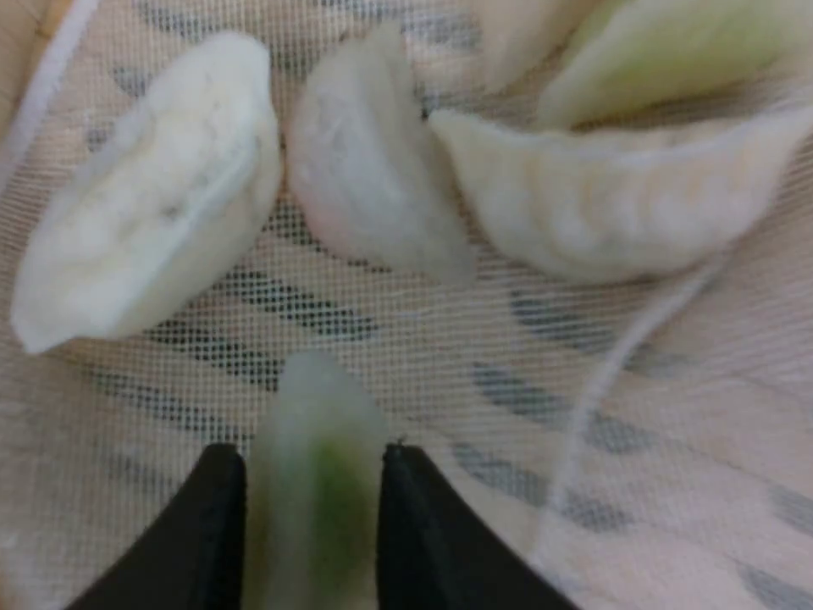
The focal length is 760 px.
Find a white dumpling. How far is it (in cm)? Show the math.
Pixel: (152, 221)
Edges: (34, 352), (269, 88)
Size in pixels = √((269 - 34)² + (352 - 88)²) = 353 px
True size ≈ 5.8 cm
Distance from the camera = focal length · true size / size in pixels = 760 · 5.8 / 353 = 12.5 cm
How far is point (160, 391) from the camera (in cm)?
13.4
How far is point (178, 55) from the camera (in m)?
0.141
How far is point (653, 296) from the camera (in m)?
0.128
